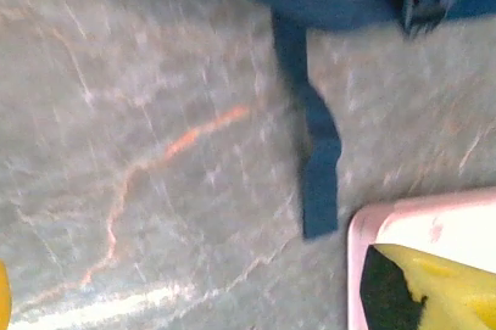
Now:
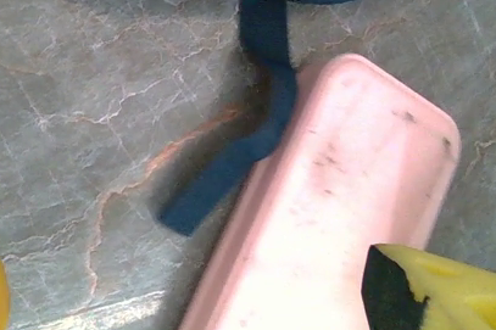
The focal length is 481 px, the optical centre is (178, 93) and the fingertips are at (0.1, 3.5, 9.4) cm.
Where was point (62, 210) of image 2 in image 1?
[94, 176]
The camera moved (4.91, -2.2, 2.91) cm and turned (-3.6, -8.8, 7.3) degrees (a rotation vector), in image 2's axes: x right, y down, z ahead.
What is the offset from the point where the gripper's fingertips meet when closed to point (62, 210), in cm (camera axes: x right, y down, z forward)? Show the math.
In image 1: (94, 176)
Lens distortion: small
With the camera's turn undone = (94, 176) rotated by (3.6, 8.8, -7.3) degrees = (178, 149)
Disparity in x = 178 - 62 = 116 px
Pixels from centre = 178 - 178 = 0 px
Depth = (focal length * move right - pixels from centre * move ahead) / disparity = (481 * 4.91 - 0 * 2.91) / 116 = (2361.71 - 0) / 116 = 2361.71 / 116 = 20.4 cm
Right of the camera = (x - centre x) * depth / focal length = (62 - 178) * 20.4 / 481 = -4.9 cm
Down from the camera = (y - centre y) * depth / focal length = (210 - 93) * 20.4 / 481 = 5.0 cm
From the fingertips = (right, down, depth) - fingertips = (-4.9, 5.0, 20.4) - (0.1, 3.5, 9.4) = (-5.0, 1.5, 11.0) cm
Is that point where the fingertips would close? no
